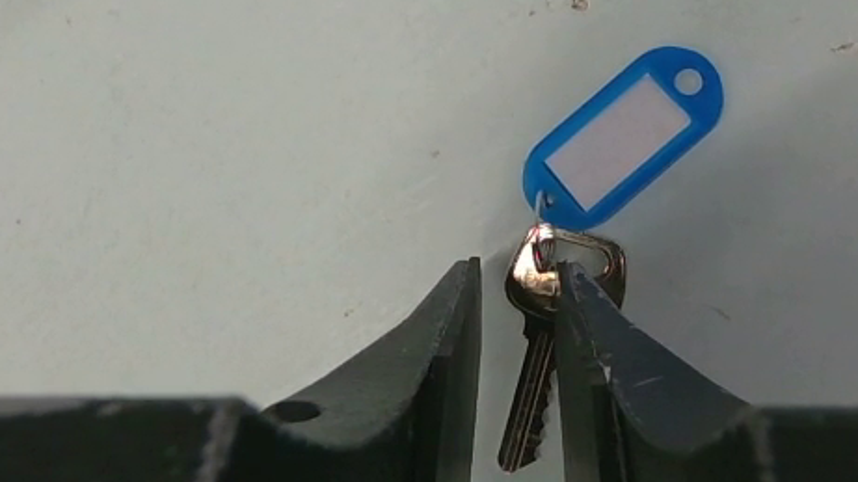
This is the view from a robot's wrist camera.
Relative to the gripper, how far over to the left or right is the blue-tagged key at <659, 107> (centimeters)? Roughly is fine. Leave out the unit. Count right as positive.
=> +3
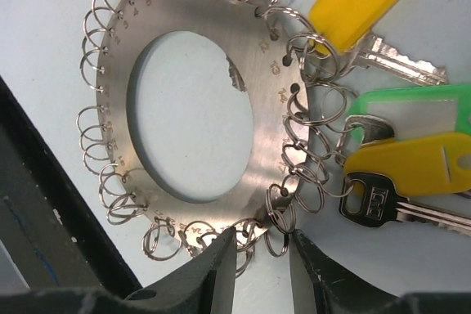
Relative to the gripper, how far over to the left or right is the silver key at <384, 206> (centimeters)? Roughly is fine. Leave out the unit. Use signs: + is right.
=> +5
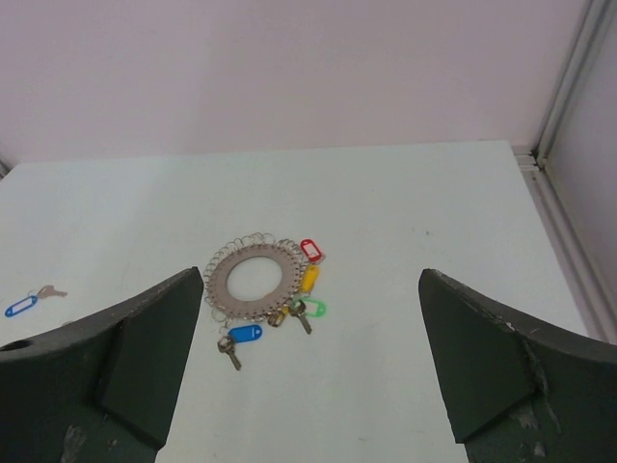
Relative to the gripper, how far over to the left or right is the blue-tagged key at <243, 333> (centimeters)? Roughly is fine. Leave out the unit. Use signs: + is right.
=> -9
